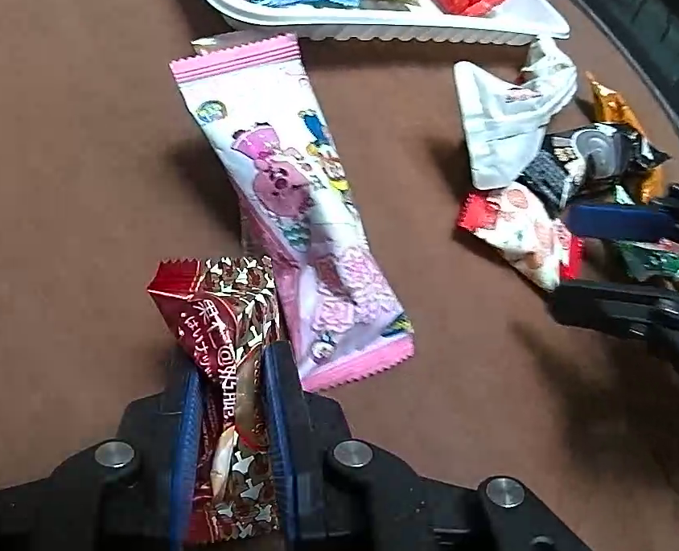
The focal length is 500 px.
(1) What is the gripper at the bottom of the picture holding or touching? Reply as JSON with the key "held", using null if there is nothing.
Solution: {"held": "dark red and brown patterned snack packet"}
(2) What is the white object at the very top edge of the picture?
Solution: A white plastic tray
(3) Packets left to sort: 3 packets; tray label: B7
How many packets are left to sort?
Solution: 3 packets
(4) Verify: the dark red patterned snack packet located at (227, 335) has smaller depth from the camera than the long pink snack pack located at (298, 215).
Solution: yes
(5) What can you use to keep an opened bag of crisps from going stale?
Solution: A bag clip
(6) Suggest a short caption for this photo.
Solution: Robot grippers sorting wrapped snacks
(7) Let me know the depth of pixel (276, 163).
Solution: Close to 16.8 cm.
